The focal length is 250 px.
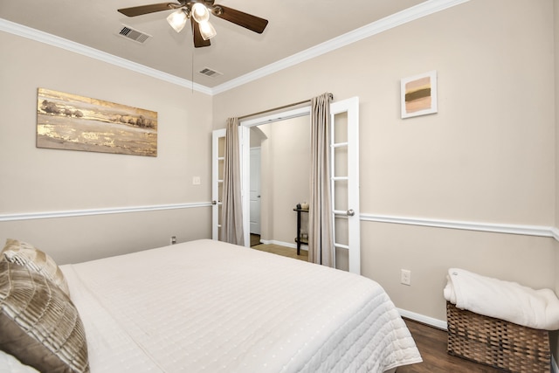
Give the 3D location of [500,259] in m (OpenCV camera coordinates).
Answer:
(1.64, 0.54, 1.86)

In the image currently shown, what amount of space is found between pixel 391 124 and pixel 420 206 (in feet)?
2.58

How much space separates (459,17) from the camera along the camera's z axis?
201 centimetres

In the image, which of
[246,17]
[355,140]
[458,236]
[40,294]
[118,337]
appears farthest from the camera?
[355,140]

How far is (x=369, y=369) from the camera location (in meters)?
1.18

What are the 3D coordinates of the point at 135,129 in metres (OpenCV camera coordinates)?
(-1.80, -0.71, 3.14)

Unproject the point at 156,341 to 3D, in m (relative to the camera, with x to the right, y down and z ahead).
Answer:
(-0.46, 0.58, 0.94)

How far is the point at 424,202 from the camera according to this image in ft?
7.14

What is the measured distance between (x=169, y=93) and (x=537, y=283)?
424 cm

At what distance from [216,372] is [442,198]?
208 centimetres

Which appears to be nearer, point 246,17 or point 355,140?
point 246,17

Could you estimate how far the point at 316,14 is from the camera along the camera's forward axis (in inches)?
87.5

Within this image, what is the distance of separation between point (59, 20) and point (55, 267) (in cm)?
232

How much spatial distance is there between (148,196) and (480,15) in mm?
3806

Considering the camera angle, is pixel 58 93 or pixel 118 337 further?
pixel 58 93

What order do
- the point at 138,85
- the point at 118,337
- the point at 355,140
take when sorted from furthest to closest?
the point at 138,85, the point at 355,140, the point at 118,337

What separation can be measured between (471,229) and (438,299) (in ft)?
2.12

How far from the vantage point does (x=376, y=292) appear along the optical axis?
1.41 meters

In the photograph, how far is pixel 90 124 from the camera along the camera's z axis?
279 cm

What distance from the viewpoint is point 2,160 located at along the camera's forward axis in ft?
7.55

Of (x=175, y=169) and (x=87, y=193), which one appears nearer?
(x=87, y=193)

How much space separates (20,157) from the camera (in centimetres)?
239

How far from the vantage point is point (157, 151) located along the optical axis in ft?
11.0
